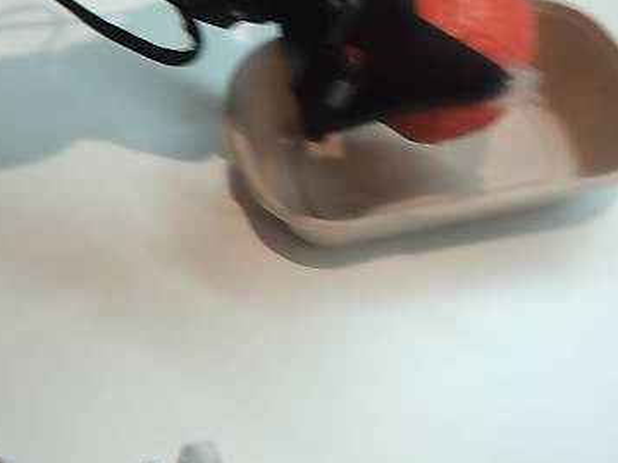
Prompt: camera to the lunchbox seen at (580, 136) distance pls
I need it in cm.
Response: 39.9

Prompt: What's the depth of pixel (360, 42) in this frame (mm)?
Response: 244

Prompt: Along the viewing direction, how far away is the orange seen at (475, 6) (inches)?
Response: 11.7

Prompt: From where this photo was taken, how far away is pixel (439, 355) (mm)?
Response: 353

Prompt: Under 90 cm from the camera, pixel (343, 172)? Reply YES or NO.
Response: YES.

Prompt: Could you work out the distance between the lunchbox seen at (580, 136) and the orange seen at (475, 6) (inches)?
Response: 5.1

